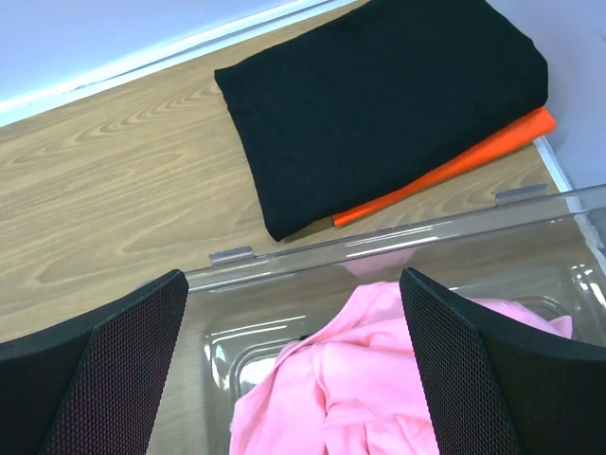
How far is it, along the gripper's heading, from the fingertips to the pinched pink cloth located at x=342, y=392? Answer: About 0.9 cm
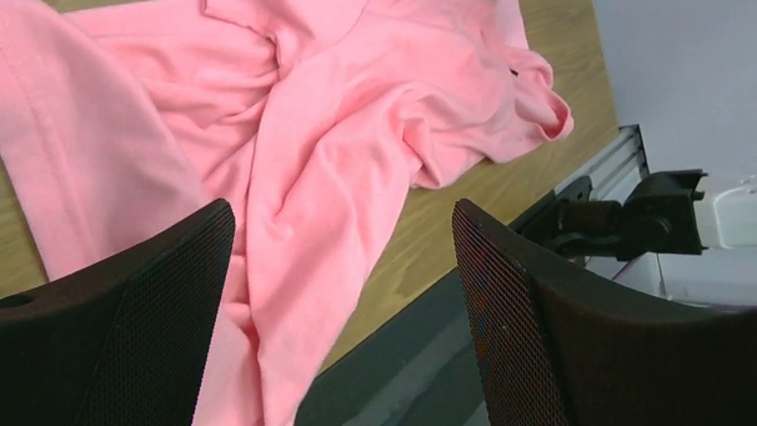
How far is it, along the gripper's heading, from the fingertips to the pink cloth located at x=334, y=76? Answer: About 17.0 cm
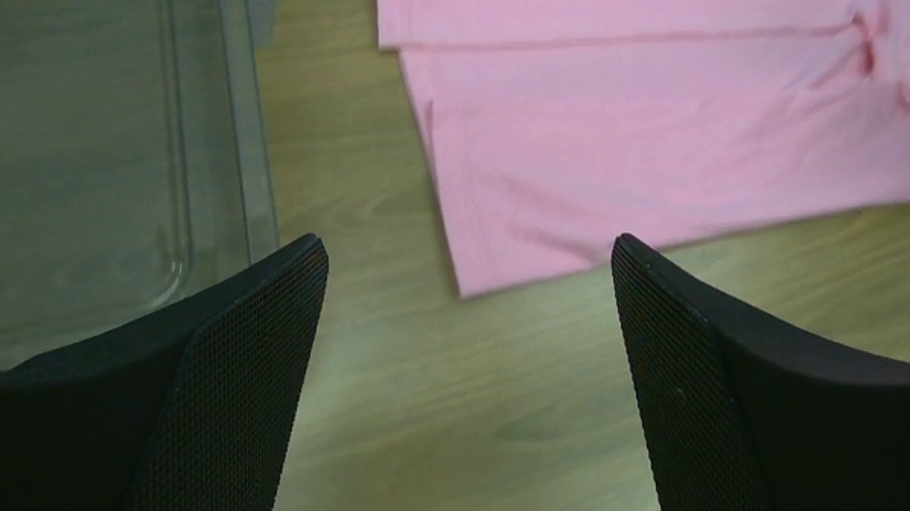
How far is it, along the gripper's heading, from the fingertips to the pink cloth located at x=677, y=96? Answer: About 24.0 cm
